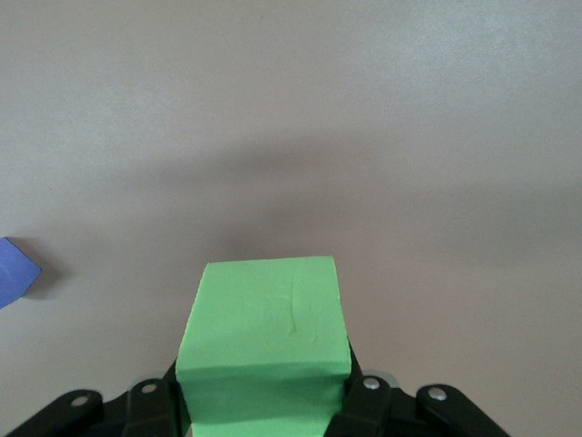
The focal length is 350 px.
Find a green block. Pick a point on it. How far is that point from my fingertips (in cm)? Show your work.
Where the fingertips would meet: pixel (270, 348), depth ≈ 16.4 cm
Green block: pixel (264, 364), depth ≈ 11.3 cm
Ahead = object depth - fingertip depth = 11.3 - 16.4 = -5.1 cm
Right of the fingertips ≈ 0.1 cm
Down from the fingertips ≈ -1.3 cm
Straight-line distance = √(ahead² + right² + down²) = √((-5.1)² + 0.1² + (-1.3)²) = 5.3 cm
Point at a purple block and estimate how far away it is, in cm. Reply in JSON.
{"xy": [19, 272], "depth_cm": 39.2}
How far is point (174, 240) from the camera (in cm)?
37.3
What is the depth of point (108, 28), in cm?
31.2
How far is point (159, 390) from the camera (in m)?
0.111
